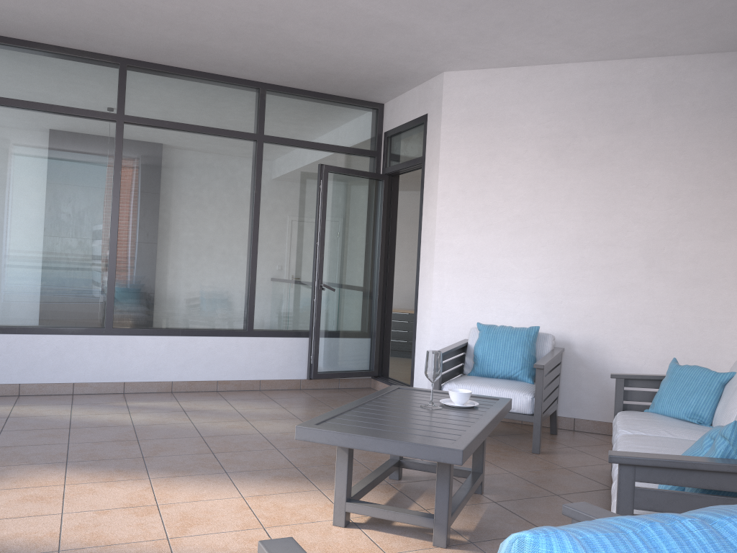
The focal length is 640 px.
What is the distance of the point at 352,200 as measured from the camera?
6.18 meters

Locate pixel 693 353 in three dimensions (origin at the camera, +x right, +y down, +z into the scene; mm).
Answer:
(2398, 571, 4710)

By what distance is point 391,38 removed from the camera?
4.76 m

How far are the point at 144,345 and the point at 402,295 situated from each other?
18.5ft

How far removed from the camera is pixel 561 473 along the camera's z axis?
3822 millimetres

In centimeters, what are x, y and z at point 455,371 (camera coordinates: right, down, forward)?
(68, 75, 499)

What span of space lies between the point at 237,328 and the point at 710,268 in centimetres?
399

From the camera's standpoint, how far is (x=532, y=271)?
16.9 feet

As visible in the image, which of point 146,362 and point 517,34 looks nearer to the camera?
point 517,34

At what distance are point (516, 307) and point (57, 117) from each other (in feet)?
13.5

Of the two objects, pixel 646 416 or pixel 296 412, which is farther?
pixel 296 412

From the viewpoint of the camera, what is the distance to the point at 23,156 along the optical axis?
5.24 meters

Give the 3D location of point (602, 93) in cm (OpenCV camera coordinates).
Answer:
(182, -142, 498)

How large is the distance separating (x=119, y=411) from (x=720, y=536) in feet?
15.4

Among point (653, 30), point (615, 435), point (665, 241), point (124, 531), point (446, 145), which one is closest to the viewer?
point (124, 531)

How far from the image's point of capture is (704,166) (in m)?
4.71

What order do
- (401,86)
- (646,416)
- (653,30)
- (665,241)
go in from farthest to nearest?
(401,86)
(665,241)
(653,30)
(646,416)

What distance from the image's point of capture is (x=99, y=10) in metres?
4.52

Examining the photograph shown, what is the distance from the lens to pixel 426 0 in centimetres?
408

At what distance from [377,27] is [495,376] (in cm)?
267

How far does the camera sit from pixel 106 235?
18.1 ft

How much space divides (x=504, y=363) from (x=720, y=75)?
8.69 feet

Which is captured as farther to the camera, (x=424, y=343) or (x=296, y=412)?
(x=424, y=343)
